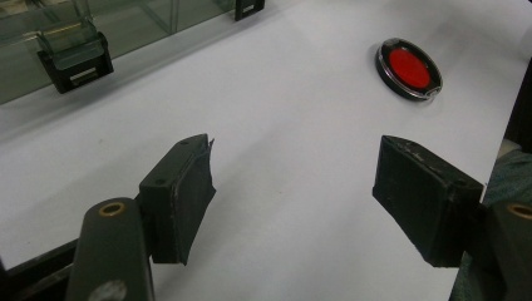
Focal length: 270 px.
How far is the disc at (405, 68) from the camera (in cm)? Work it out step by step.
True span ≈ 5.9 cm
Edges: (382, 45), (434, 97)
Apparent span = √((434 − 382)² + (97 − 45)²) = 74 px
Distance from the camera = focal length × true span / apparent span = 270 × 5.9 / 74 = 21.5 cm
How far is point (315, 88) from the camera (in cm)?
19.2
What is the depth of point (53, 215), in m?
0.11
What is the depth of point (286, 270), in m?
0.13
